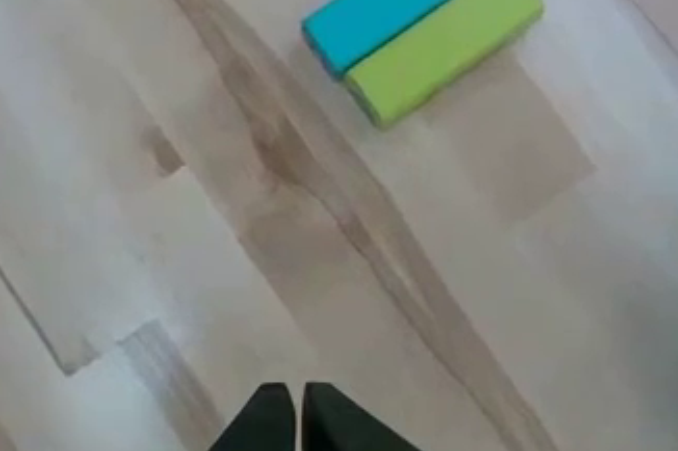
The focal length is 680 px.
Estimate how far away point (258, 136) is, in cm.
27.0
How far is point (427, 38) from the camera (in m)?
0.255
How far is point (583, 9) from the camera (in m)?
0.266
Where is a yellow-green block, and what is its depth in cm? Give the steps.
Position in the image: (452, 38)
Opposite edges: (427, 17), (464, 69)
Size in pixels = sqrt((464 - 427)^2 + (69 - 17)^2) = 64 px
Actual size ≈ 2.5 cm
Depth = focal length * actual size / size in pixels = 680 * 2.5 / 64 = 26.6 cm
